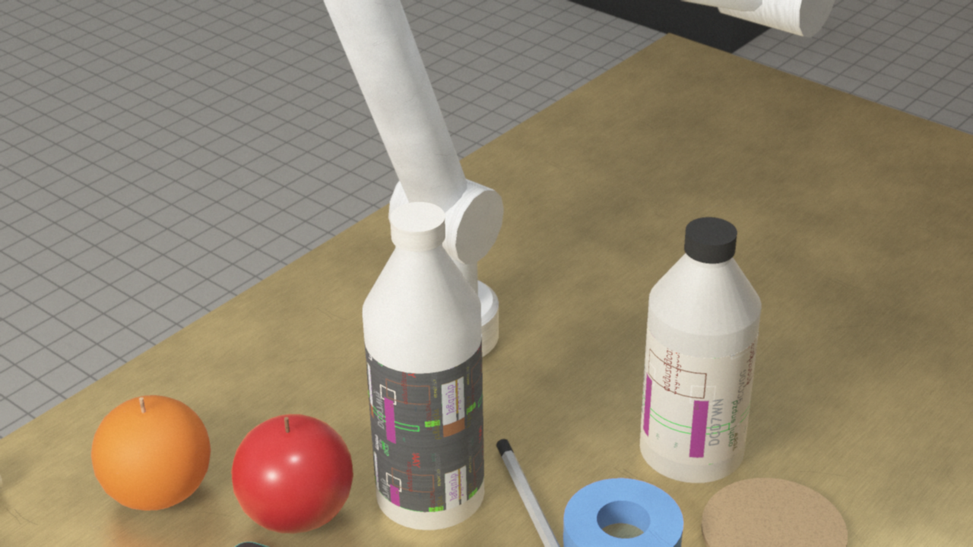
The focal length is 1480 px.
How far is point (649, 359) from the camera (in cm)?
90.8
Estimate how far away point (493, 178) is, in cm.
123.6
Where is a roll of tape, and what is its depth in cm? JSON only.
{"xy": [622, 508], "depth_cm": 89.9}
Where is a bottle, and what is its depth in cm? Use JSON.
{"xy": [425, 377], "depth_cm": 83.5}
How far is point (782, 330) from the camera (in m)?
1.06
